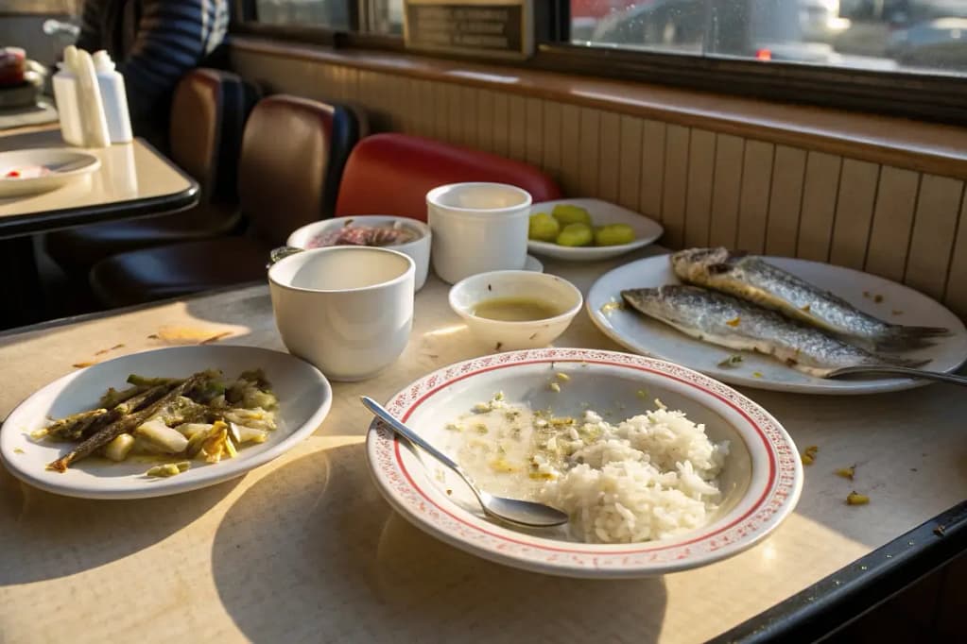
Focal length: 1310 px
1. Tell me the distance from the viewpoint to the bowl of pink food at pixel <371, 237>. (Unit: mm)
Close to 1056 millimetres.
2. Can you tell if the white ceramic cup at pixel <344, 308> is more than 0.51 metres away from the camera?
yes
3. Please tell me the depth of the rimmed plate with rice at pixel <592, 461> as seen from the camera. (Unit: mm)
I'd say 720 millimetres.
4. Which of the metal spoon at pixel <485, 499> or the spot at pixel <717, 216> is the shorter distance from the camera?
It's the metal spoon at pixel <485, 499>.
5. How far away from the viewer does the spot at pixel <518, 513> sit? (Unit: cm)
Close to 67.3 centimetres.
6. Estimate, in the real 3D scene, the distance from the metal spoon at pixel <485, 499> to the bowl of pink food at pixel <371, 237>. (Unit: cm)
Around 41.8 centimetres, point to point.
